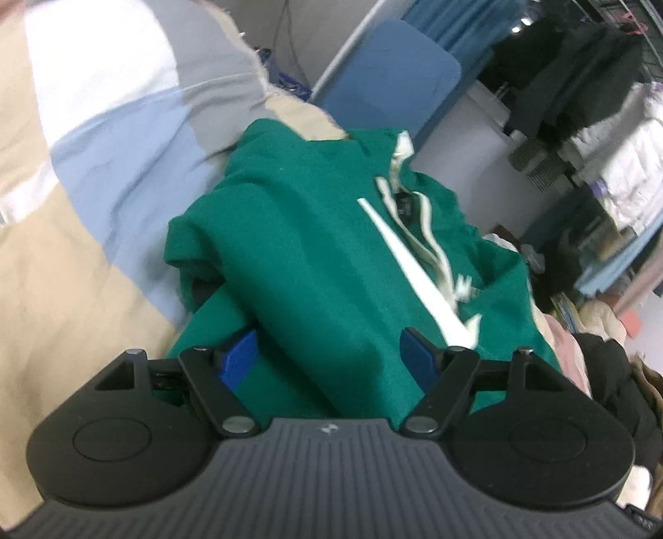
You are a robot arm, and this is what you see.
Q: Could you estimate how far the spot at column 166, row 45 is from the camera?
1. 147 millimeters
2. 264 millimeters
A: 2. 264 millimeters
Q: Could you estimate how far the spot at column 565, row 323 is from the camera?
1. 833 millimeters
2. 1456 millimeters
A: 2. 1456 millimeters
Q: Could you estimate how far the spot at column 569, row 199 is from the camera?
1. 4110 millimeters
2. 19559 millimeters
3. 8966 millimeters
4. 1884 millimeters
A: 4. 1884 millimeters
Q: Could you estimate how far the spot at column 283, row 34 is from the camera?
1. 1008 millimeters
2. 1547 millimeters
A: 1. 1008 millimeters
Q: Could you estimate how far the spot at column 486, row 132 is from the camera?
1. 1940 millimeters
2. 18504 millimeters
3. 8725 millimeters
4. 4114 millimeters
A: 1. 1940 millimeters
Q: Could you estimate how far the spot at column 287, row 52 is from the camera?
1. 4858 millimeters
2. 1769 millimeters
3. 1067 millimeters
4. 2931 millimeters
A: 3. 1067 millimeters
